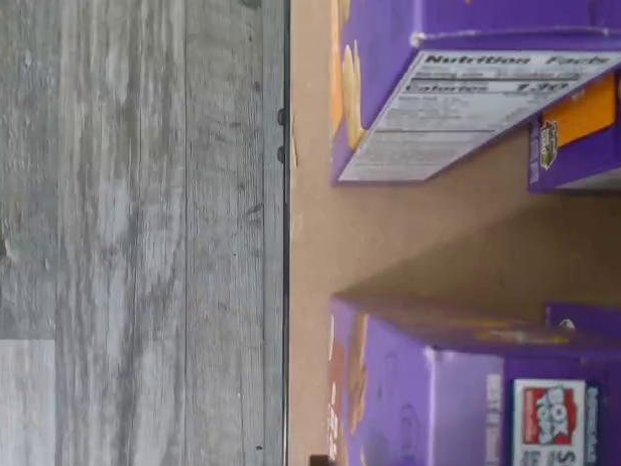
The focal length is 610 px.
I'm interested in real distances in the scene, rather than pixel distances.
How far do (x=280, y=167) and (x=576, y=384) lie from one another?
288mm

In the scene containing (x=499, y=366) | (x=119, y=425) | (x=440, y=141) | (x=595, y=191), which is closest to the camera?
(x=499, y=366)

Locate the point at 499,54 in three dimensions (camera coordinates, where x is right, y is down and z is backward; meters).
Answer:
(0.036, -0.034, -0.116)

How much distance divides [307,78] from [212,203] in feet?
0.344

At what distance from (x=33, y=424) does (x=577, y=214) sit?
32.8 cm

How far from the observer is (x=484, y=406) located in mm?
105

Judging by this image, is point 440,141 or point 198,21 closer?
point 440,141

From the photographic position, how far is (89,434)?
0.363 metres

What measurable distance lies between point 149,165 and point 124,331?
0.101 m

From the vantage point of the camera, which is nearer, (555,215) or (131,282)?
(555,215)

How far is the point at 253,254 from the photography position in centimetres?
37.4

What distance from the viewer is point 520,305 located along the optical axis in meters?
0.307

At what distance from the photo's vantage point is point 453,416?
4.12 inches

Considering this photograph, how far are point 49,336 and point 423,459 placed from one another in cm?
31.2

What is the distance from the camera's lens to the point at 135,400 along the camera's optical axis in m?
0.366

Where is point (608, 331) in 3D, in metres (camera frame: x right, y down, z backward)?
(0.120, 0.040, -0.244)

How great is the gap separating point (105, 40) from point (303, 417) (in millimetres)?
252

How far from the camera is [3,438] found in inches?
14.22

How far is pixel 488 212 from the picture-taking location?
309 mm

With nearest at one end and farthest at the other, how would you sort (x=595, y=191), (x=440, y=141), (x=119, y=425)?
1. (x=440, y=141)
2. (x=595, y=191)
3. (x=119, y=425)

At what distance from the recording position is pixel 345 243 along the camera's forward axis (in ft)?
1.010

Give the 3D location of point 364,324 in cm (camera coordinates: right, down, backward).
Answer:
(1.6, 2.7, -18.2)

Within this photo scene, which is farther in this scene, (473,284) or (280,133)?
(280,133)
